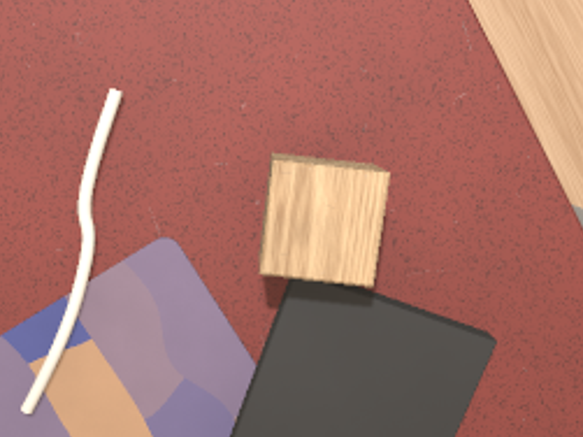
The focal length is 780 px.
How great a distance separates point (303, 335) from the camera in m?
0.408

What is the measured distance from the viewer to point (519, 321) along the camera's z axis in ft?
1.430

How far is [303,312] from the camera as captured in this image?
1.333ft

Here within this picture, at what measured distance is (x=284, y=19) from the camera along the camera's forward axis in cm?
40.6

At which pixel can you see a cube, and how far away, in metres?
(324, 219), 0.367 metres

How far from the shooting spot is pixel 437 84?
1.361 feet

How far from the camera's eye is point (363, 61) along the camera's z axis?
0.411m

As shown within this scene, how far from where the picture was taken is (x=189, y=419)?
0.434 metres
